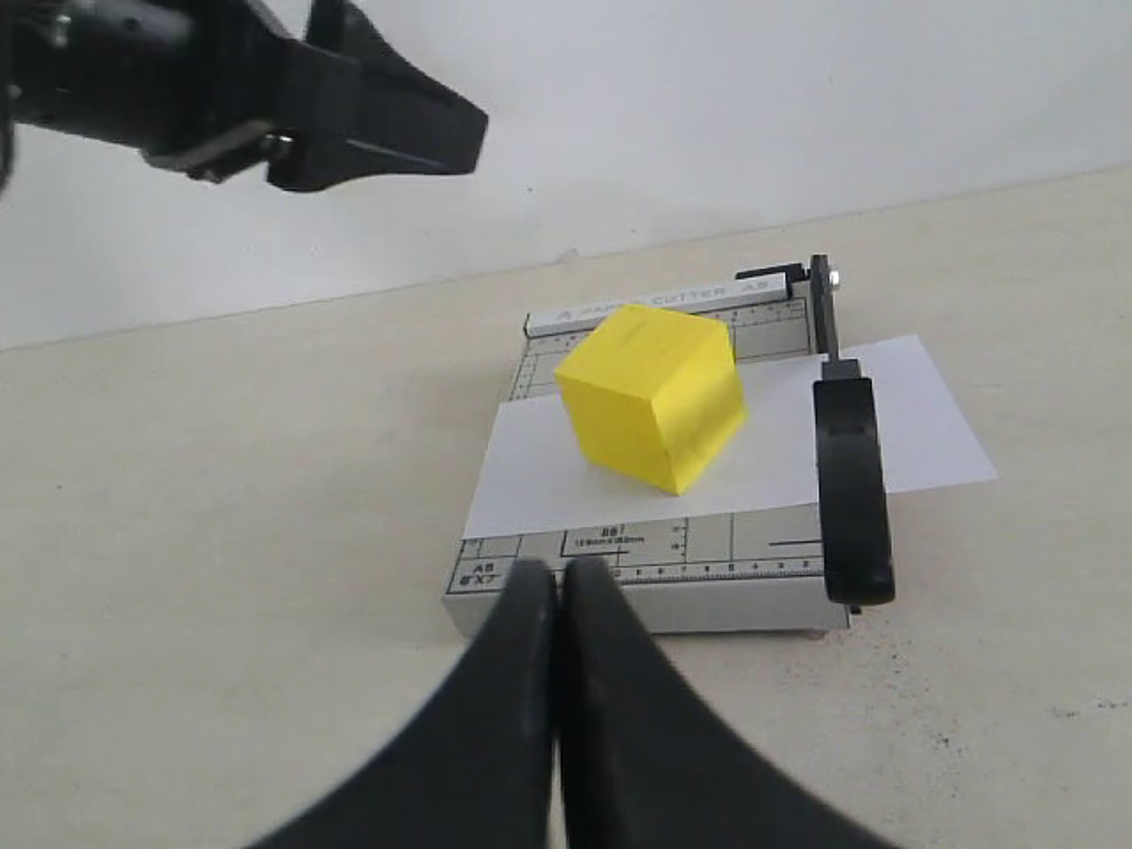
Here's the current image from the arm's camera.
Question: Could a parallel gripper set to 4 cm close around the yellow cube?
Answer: No

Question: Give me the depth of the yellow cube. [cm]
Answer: 37.8 cm

